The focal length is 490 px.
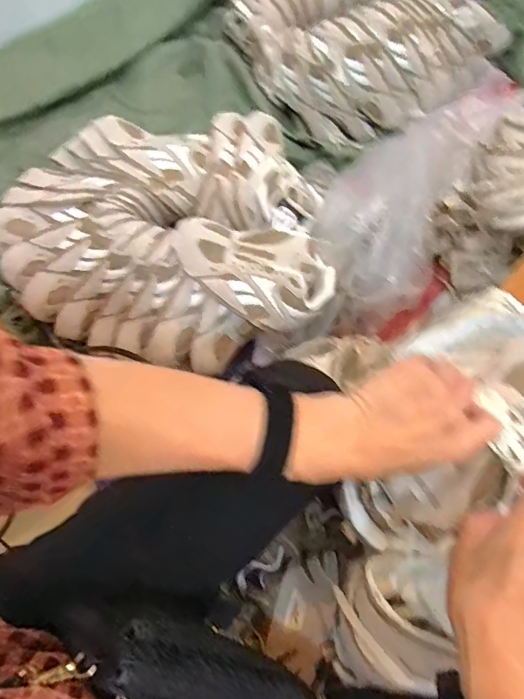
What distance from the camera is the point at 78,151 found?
0.80 meters

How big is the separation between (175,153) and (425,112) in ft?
1.61

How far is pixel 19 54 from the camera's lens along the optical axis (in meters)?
0.93

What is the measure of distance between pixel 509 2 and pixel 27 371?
1.28 meters

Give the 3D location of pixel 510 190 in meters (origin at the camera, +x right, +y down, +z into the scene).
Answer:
(0.314, -0.200, 0.635)

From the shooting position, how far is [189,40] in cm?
102.1

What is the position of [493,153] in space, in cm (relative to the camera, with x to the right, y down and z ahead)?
(31.0, -26.2, 67.4)

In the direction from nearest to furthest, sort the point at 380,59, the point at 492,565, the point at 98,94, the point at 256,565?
1. the point at 492,565
2. the point at 256,565
3. the point at 380,59
4. the point at 98,94

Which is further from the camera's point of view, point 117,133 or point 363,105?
point 363,105

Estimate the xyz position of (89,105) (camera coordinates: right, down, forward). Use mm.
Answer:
(-342, -482, 980)

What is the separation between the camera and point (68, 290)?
760mm

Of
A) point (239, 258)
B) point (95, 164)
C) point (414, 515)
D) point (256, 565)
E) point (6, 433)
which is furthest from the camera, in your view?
point (95, 164)

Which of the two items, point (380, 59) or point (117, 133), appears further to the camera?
point (380, 59)

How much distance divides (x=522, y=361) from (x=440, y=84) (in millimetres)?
766

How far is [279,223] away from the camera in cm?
72.5

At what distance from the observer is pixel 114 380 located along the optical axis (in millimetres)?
247

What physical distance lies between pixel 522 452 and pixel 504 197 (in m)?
0.40

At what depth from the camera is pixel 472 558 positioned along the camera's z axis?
0.30m

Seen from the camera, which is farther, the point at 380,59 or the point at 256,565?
the point at 380,59

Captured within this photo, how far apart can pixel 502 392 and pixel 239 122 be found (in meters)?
0.65

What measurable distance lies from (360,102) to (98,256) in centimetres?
56.6

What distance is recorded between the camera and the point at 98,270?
74.8 cm

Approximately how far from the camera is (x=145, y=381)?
25.5 cm
